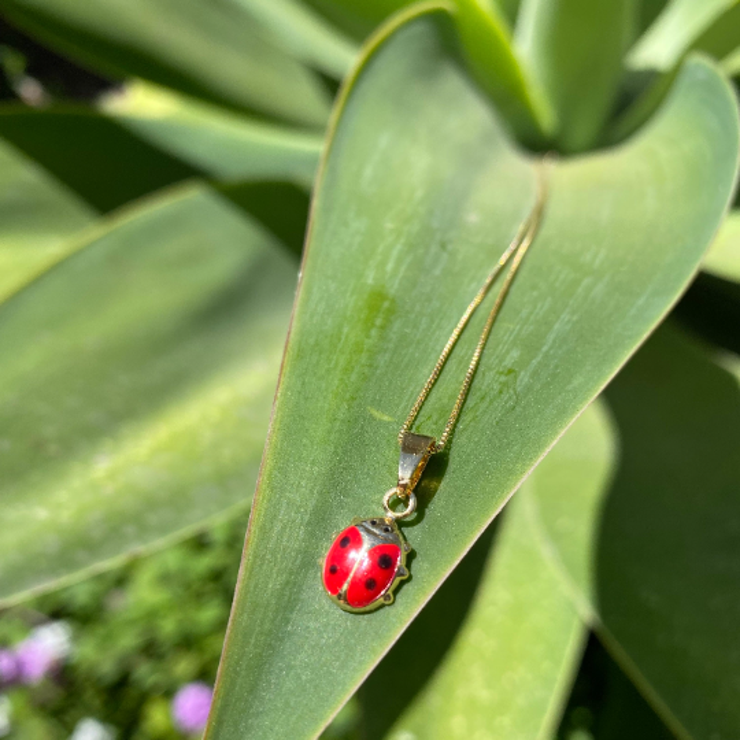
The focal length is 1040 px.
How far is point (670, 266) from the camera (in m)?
0.13
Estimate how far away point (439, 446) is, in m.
0.12
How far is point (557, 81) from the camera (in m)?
0.17
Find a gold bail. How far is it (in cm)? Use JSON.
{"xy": [413, 459], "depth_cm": 11.7}
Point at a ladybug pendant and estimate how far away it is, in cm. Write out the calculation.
Pixel: (365, 565)
Opposite edges: (341, 607), (391, 517)
Span in pixels = sqrt((391 - 341)^2 + (607 - 517)^2) = 103 px
Actual span ≈ 1.1 cm
Depth = focal length * actual span / span in pixels = 1040 * 1.1 / 103 = 11.1 cm
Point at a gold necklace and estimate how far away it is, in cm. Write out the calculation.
Pixel: (380, 539)
Opposite edges: (343, 609), (544, 161)
Span in pixels = sqrt((544 - 343)^2 + (609 - 161)^2) = 491 px
Actual span ≈ 5.3 cm
Depth = focal length * actual span / span in pixels = 1040 * 5.3 / 491 = 11.2 cm
